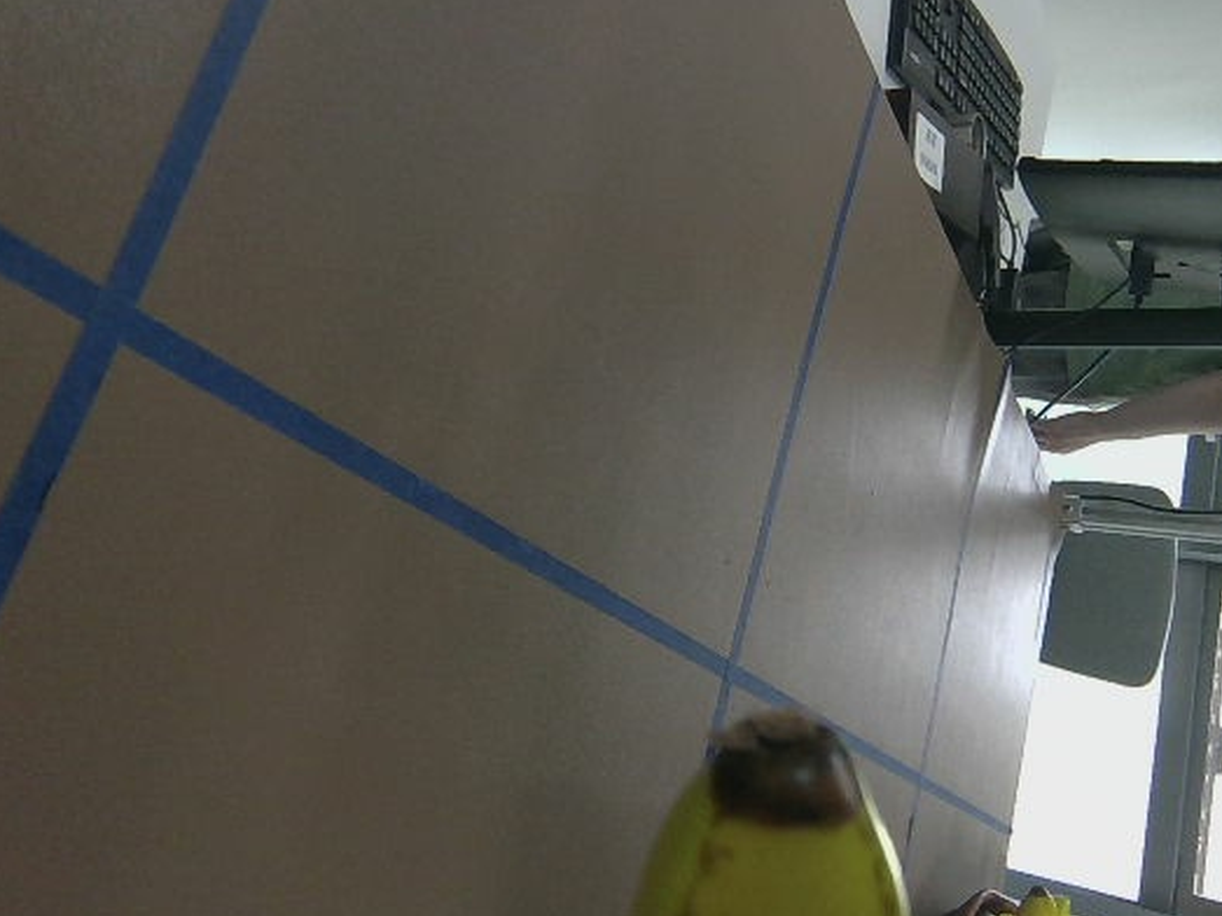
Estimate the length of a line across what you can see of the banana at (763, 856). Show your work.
Physical size ≈ 3.2 cm
Endpoints: (650, 856), (896, 856)
Apparent size = 896 - 650 = 246 px
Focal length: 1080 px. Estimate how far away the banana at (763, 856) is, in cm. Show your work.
Distance = focal length · physical size / apparent size = 1080 · 3.2 / 246 = 14.0 cm
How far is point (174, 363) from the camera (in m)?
0.29
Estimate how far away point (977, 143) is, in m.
1.11
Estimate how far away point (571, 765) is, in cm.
46.6
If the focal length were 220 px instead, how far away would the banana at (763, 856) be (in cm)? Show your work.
Distance = focal length · physical size / apparent size = 220 · 3.2 / 246 = 2.9 cm
